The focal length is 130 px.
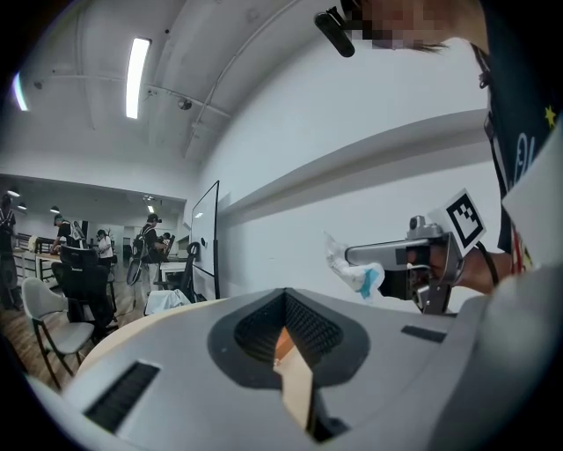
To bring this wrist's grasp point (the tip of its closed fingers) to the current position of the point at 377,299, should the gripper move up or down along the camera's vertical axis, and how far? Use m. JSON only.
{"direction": "down", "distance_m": 0.289}

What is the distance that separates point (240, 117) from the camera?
1428mm

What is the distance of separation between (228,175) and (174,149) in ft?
8.04

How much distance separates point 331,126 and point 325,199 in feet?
1.30

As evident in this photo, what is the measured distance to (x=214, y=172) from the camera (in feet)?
5.89

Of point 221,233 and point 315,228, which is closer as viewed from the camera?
point 315,228

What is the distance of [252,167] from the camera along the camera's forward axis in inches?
40.47

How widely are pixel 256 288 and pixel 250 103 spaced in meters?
2.12

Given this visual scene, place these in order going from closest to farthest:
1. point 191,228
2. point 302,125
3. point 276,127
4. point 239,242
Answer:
point 302,125, point 276,127, point 239,242, point 191,228

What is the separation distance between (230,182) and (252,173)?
0.44 metres

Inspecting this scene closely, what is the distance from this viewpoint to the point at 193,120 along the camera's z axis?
1.74m

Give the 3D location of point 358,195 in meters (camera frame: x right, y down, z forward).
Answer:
(0.383, -0.149, 0.606)

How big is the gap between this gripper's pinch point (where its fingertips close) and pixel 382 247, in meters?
0.11

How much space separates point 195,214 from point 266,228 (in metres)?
1.38

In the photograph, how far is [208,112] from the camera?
1.55 meters

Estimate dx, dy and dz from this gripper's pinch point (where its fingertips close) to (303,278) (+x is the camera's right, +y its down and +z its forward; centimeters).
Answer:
(12.3, 28.1, 68.4)

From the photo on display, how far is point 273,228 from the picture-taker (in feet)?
3.37

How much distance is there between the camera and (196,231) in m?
1.65

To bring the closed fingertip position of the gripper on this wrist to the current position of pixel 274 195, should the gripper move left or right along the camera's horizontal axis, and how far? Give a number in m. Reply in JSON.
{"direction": "left", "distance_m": 0.066}

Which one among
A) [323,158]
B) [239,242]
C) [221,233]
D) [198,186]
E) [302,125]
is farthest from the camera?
[198,186]

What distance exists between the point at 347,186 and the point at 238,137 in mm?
1361

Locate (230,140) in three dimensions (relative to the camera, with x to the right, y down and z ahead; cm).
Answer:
(-69.5, -113.6, 152.8)

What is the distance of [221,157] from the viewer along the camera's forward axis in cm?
166.8

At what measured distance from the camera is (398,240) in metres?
0.46

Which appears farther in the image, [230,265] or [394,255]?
[230,265]

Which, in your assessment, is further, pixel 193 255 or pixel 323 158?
pixel 193 255

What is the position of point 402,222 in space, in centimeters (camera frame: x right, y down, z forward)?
(51.8, -1.3, 45.6)
